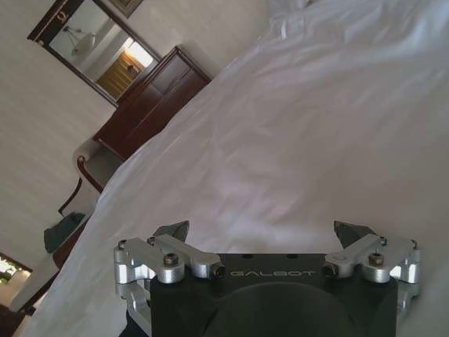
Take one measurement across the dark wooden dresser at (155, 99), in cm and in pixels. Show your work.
Real span: about 112.5 cm
Edge pixels: (107, 148), (193, 62)
Span in the image = sqrt((193 - 107)^2 + (148 - 62)^2) = 122 px
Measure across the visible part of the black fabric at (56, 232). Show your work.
Real span: about 46.6 cm
Edge pixels: (44, 245), (77, 213)
Span in the image = sqrt((77 - 44)^2 + (245 - 213)^2) = 46 px
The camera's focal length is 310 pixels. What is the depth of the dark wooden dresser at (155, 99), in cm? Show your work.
Distance = focal length * real span / span in the image = 310 * 112.5 / 122 = 285.9 cm
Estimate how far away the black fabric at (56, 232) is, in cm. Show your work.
Distance = focal length * real span / span in the image = 310 * 46.6 / 46 = 314.0 cm
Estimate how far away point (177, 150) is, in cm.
75.4
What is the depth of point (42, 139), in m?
3.18
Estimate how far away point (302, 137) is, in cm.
34.6
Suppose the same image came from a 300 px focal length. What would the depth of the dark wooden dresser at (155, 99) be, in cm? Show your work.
Distance = focal length * real span / span in the image = 300 * 112.5 / 122 = 276.6 cm
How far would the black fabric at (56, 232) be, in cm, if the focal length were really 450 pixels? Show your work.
Distance = focal length * real span / span in the image = 450 * 46.6 / 46 = 455.9 cm
